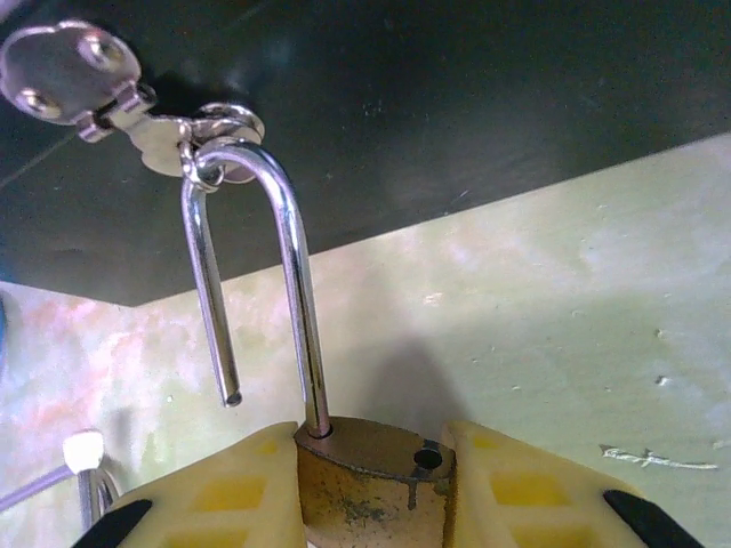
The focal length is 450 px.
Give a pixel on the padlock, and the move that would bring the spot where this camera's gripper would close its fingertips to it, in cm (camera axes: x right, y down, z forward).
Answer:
[368,502], offset (-0.2, 0.2, -1.8)

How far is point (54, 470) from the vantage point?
0.175 m

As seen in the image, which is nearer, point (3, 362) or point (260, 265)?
point (260, 265)

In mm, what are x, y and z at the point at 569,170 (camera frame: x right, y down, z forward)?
(43, -22, 94)

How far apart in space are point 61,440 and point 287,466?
15.9 centimetres

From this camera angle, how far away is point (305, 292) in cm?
7.7

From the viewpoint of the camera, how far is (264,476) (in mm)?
71

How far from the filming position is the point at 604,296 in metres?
0.089

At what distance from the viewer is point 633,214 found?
0.090 m

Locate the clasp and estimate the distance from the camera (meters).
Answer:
[171, 137], 0.069 meters

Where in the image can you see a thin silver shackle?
(292,285)

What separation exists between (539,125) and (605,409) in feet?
0.178

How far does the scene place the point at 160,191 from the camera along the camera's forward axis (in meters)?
0.088

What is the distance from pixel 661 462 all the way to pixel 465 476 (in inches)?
1.46

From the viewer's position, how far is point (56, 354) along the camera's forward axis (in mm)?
201

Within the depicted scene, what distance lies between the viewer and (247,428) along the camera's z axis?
12.9 centimetres

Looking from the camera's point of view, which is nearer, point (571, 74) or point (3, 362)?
point (571, 74)

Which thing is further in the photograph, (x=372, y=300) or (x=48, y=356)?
(x=48, y=356)

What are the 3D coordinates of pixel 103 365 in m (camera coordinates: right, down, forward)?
(-0.107, 0.037, 0.178)

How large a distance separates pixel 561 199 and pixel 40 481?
216 mm
